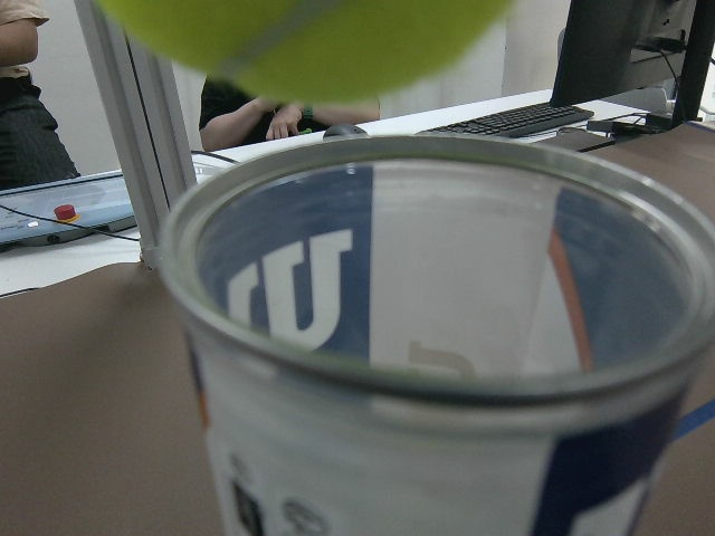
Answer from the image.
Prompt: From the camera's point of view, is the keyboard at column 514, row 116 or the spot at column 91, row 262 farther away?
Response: the keyboard at column 514, row 116

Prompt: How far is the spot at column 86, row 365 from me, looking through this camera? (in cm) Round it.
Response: approx. 40 centimeters

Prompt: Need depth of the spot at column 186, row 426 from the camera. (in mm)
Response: approx. 340 millimeters

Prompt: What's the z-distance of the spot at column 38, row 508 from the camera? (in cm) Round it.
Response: approx. 29 centimeters

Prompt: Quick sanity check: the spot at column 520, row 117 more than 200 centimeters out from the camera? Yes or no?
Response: no

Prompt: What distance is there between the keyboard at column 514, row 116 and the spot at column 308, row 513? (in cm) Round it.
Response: approx. 129 centimeters

